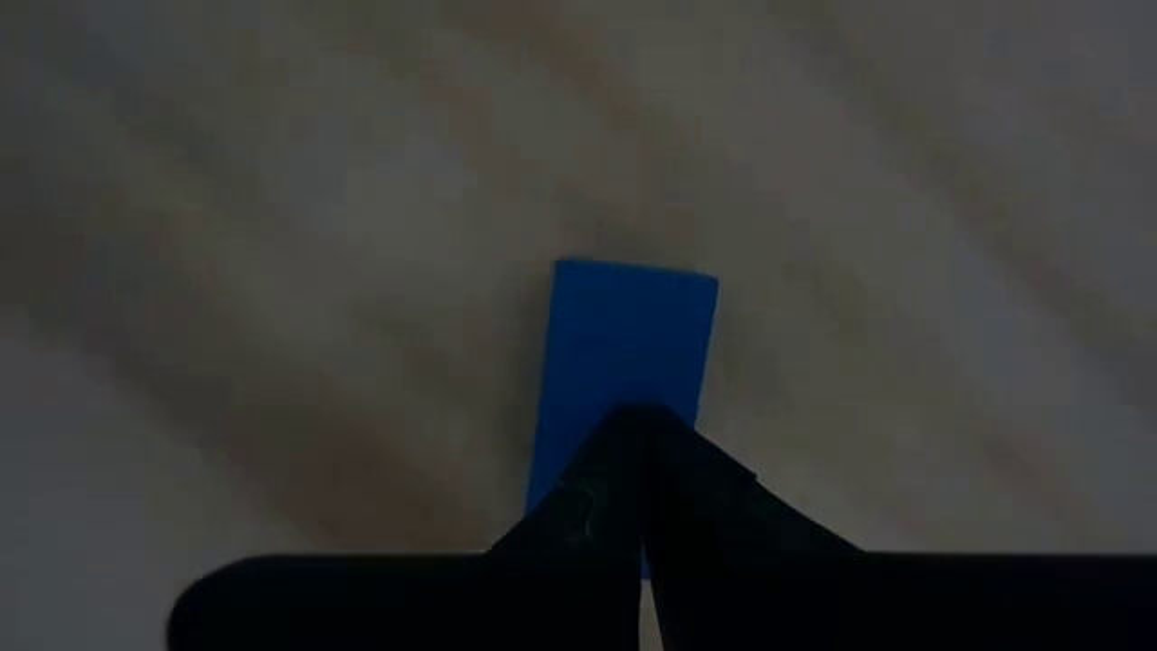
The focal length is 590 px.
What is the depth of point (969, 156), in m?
0.10
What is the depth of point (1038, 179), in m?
0.10
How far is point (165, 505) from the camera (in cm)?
10.9
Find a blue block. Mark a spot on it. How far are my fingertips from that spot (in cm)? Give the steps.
Where the fingertips would meet: pixel (640, 428), depth ≈ 10.9 cm
Blue block: pixel (633, 313), depth ≈ 9.6 cm
Forward = object depth - fingertip depth = 9.6 - 10.9 = -1.3 cm
Right of the fingertips ≈ -0.2 cm
Down from the fingertips ≈ -2.1 cm
Straight-line distance = √(forward² + right² + down²) = √((-1.3)² + (-0.2)² + (-2.1)²) = 2.5 cm
